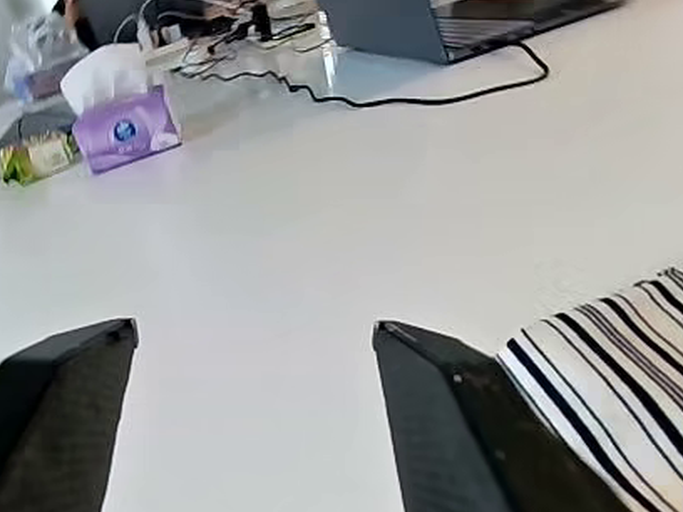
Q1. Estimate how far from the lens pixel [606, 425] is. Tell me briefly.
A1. About 0.176 meters.

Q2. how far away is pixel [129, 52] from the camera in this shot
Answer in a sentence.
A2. I'd say 0.609 meters.

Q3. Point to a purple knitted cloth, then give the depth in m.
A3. I don't see any purple knitted cloth in this image.

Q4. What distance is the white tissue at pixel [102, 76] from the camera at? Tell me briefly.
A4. Approximately 0.603 meters.

